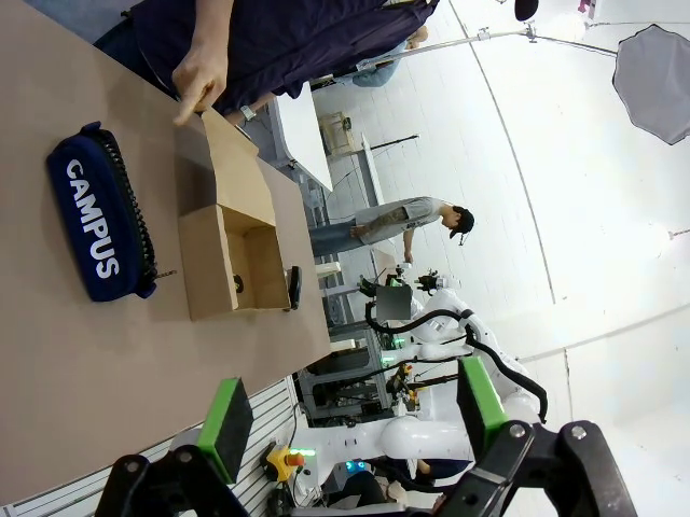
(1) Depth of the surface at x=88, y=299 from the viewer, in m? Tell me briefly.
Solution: Roughly 0.41 metres from the viewpoint.
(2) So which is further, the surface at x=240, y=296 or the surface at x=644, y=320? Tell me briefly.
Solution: The surface at x=644, y=320, it's more distant.
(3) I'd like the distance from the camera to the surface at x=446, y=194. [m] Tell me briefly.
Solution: Its depth is about 4.23 metres.
